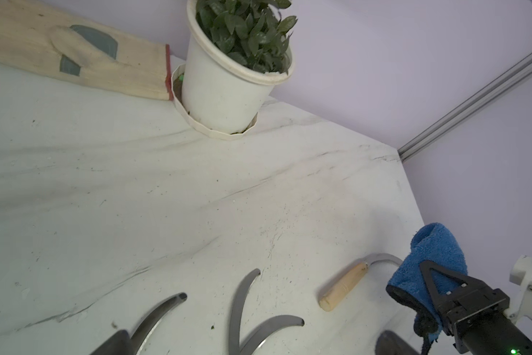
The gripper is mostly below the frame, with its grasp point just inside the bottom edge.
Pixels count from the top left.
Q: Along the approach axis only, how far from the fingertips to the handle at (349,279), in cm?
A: 25.2 centimetres
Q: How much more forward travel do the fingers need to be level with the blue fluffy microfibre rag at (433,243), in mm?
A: 256 millimetres
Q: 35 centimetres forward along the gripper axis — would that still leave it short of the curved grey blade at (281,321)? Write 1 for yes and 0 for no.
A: 0
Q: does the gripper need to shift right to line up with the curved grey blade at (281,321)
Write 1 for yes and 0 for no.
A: 1
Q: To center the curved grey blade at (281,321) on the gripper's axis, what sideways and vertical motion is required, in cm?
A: right by 3.3 centimetres; down by 20.5 centimetres
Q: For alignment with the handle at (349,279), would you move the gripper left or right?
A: right
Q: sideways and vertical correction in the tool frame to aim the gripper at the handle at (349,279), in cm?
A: right by 15.4 centimetres; down by 20.1 centimetres
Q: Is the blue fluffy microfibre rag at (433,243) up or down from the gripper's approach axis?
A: down
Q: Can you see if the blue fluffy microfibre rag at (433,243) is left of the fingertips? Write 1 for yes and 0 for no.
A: 0
